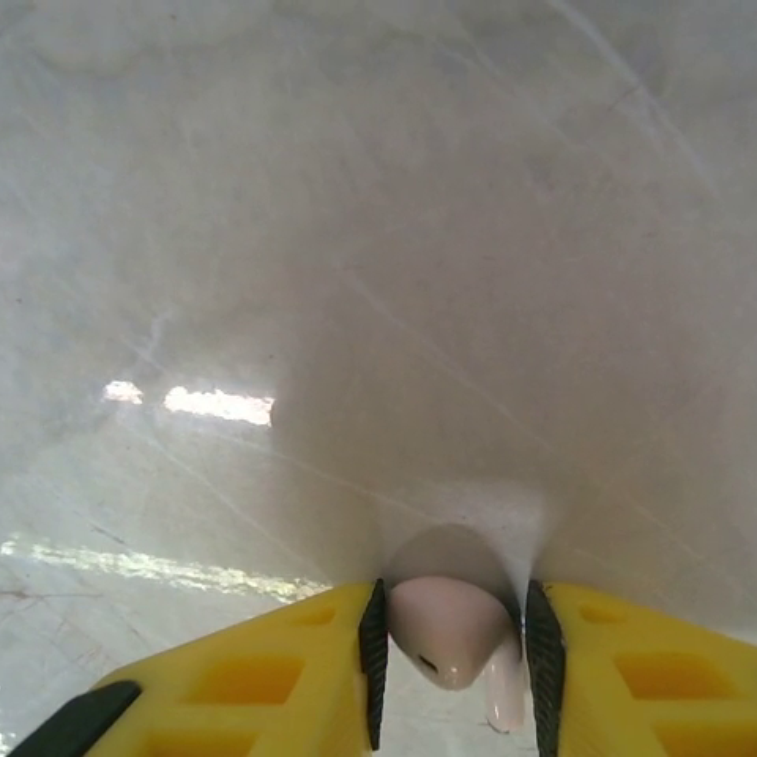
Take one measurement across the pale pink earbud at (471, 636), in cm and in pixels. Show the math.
Actual span ~ 1.5 cm
Endpoints: (437, 684), (498, 601)
Apparent span = sqrt((498 - 437)**2 + (684 - 601)**2) = 103 px
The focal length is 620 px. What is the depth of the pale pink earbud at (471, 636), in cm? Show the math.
Distance from the camera = focal length * actual span / apparent span = 620 * 1.5 / 103 = 9.0 cm
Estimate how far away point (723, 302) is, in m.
0.068
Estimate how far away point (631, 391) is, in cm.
7.4
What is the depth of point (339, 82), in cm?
6.1
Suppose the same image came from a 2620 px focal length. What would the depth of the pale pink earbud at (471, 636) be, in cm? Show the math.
Distance from the camera = focal length * actual span / apparent span = 2620 * 1.5 / 103 = 38.2 cm
